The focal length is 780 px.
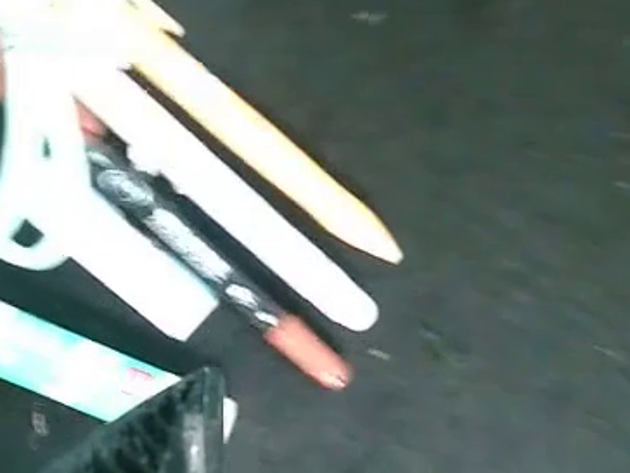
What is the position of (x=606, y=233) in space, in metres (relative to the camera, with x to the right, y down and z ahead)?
(0.088, -0.001, 0.243)

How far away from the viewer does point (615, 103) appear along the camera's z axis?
23.7 centimetres

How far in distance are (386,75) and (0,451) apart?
0.16 meters

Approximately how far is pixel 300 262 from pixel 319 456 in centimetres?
6.4

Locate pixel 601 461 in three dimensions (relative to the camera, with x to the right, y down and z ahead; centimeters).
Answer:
(9.3, 7.3, 25.4)

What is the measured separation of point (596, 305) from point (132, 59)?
0.16m

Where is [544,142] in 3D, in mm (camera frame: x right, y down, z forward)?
(68, -27, 237)

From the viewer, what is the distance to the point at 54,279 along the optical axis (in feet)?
0.74

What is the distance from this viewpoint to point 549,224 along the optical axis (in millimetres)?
240

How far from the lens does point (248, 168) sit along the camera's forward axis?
0.747ft

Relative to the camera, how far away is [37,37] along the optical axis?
0.691ft

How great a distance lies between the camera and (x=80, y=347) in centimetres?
21.9

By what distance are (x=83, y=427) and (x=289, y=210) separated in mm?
92

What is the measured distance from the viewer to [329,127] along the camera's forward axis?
0.23 m

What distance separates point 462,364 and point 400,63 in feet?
0.31

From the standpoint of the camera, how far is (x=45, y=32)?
211mm

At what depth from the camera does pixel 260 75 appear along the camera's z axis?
22.5 cm

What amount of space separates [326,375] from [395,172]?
0.06m
